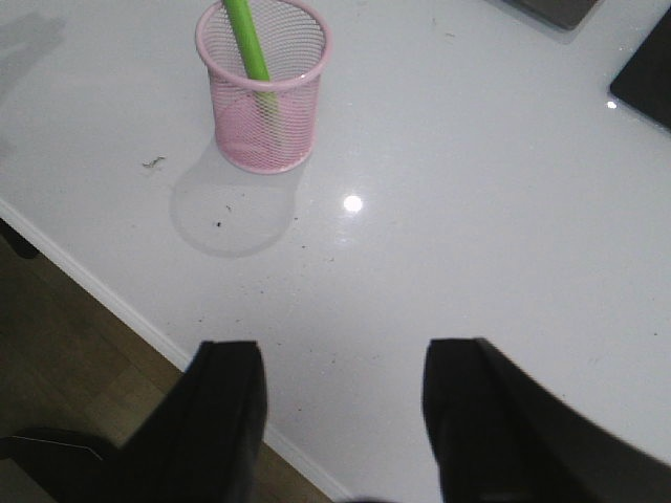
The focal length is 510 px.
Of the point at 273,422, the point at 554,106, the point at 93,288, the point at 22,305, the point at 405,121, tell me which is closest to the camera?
the point at 273,422

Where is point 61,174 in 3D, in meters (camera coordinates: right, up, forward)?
(-0.202, 0.048, 0.388)

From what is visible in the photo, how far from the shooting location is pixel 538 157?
0.452 m

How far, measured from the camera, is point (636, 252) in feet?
1.371

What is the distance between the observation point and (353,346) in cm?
35.4

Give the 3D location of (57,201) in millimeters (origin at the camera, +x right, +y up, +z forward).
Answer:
(-200, 27, 378)

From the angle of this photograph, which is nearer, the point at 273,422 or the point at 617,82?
the point at 273,422

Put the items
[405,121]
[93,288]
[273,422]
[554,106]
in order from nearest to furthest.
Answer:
[273,422] → [93,288] → [405,121] → [554,106]

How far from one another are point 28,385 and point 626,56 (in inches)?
44.10

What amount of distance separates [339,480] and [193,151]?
0.864ft

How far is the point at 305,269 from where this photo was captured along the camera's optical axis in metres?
0.376

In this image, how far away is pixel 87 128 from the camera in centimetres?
41.0

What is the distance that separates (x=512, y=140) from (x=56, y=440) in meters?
0.929

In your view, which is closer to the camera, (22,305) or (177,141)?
(177,141)

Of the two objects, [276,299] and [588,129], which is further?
[588,129]

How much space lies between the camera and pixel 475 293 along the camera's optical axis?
1.257 feet

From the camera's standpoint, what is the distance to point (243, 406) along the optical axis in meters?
0.092

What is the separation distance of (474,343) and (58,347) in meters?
1.130

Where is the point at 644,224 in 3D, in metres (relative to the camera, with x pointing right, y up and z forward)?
(0.259, 0.012, 0.432)

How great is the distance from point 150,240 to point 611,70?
1.522ft

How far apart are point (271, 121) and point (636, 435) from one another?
32.5cm

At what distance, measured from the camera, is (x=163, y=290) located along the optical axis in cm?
35.6

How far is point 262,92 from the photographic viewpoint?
330mm
